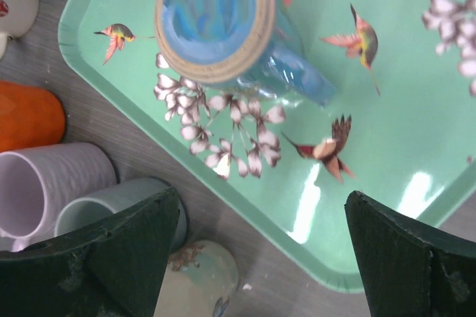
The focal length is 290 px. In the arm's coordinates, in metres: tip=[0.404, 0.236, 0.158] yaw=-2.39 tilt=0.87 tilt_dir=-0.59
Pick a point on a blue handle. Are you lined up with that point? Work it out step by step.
Blue handle: pixel (288, 67)
Where the gripper would land, going straight down: (299, 175)
Gap right in the picture: about 0.008 m (as if seen from straight overhead; perspective puts the point's pixel left of the landing spot)
Gap up in the picture: about 0.077 m
Picture right, in the arm's axes = (cos(yaw), sin(yaw)) = (cos(-2.39), sin(-2.39)) = (-0.731, -0.683)
Picture up, in the arm's axes = (-sin(yaw), cos(yaw)) = (0.683, -0.731)
Move = gap right * picture right + gap up * picture up = 0.008 * (-0.731, -0.683) + 0.077 * (0.683, -0.731) = (0.047, -0.062) m
New position = tip + move = (0.404, 0.236) + (0.047, -0.062) = (0.451, 0.174) m
Length of the move = sqrt(0.047^2 + (-0.062)^2) = 0.078 m
Lined up (within 0.02 m)? 0.078 >= 0.02, so no
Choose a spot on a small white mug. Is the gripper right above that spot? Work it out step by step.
Small white mug: pixel (8, 23)
Where the gripper would land, going straight down: (299, 175)
Gap right in the picture: about -0.349 m
Gap up in the picture: about 0.181 m
Picture right, in the arm's axes = (cos(yaw), sin(yaw)) = (cos(-2.39), sin(-2.39)) = (-0.731, -0.683)
Picture up, in the arm's axes = (-sin(yaw), cos(yaw)) = (0.683, -0.731)
Move = gap right * picture right + gap up * picture up = -0.349 * (-0.731, -0.683) + 0.181 * (0.683, -0.731) = (0.379, 0.106) m
New position = tip + move = (0.404, 0.236) + (0.379, 0.106) = (0.783, 0.342) m
Length of the move = sqrt(0.379^2 + 0.106^2) = 0.394 m
Lined up (within 0.02 m)? 0.394 >= 0.02, so no
